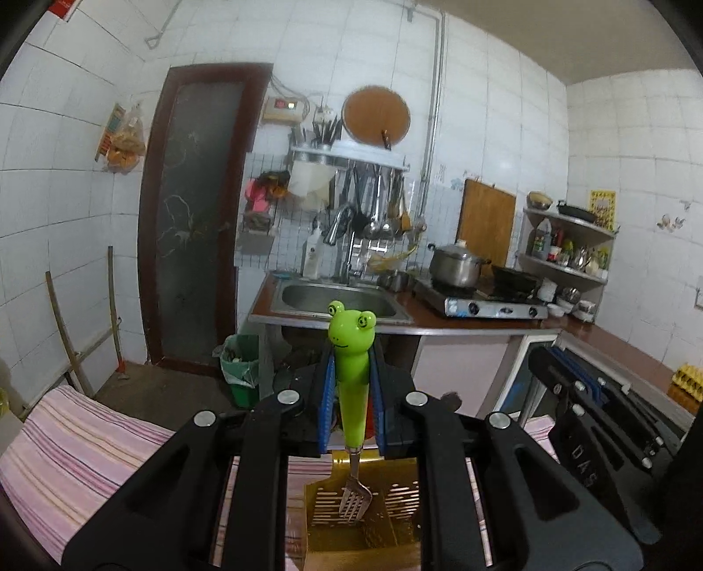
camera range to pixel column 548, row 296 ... 1.544 meters.
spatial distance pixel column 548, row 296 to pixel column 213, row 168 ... 2.241 meters.
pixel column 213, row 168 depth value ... 1.201 meters.
